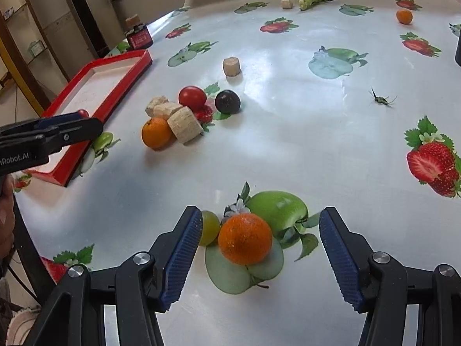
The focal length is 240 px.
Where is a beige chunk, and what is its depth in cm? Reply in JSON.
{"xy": [184, 125], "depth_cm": 23.6}
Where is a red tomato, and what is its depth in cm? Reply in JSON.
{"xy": [193, 97], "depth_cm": 27.3}
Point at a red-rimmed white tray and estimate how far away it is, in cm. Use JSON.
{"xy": [97, 88], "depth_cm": 40.7}
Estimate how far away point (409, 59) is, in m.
0.293
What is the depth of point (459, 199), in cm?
15.2
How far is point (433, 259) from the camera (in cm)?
13.0
